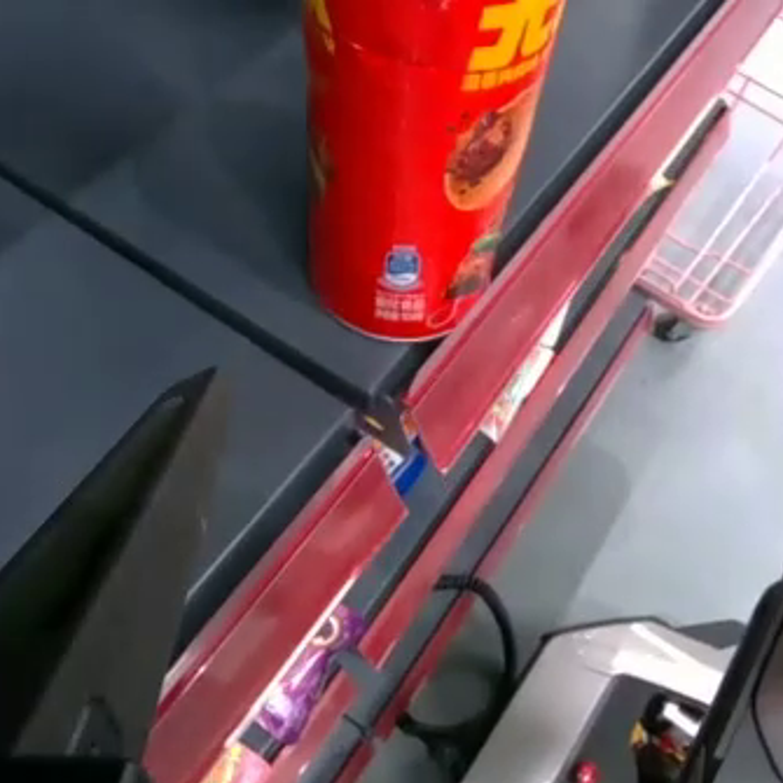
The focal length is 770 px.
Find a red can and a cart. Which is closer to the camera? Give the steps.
Red can: pixel (424, 66), depth ≈ 18.3 cm
Cart: pixel (767, 174), depth ≈ 168.0 cm
Compare the depths: 18.3 < 168.0
Closer to the camera: red can
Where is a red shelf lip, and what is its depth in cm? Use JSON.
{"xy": [227, 667], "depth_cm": 21.7}
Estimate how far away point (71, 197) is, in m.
0.28
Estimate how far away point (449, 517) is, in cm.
68.9
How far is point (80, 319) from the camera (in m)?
0.25
